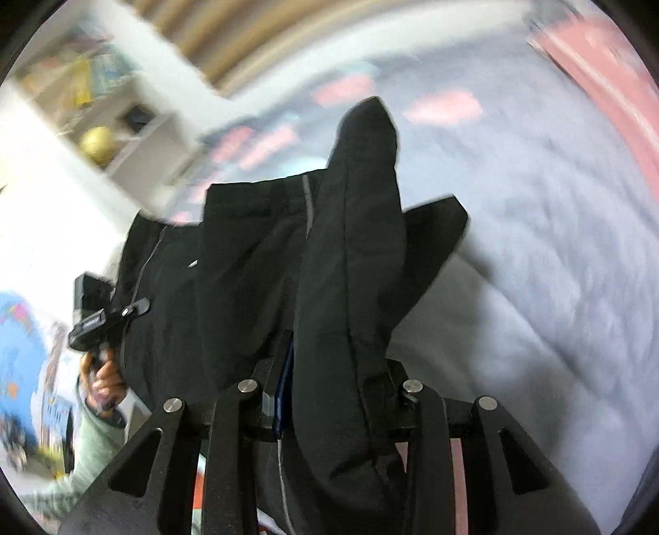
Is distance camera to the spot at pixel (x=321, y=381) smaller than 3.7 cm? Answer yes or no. No
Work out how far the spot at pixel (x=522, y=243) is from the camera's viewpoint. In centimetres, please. 20.3 cm
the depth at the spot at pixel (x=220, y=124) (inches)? 41.6 in
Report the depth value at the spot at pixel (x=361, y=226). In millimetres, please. 110 mm
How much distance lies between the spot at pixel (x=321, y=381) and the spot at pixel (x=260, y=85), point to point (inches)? 45.9 in
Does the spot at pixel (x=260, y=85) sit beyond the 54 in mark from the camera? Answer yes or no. No
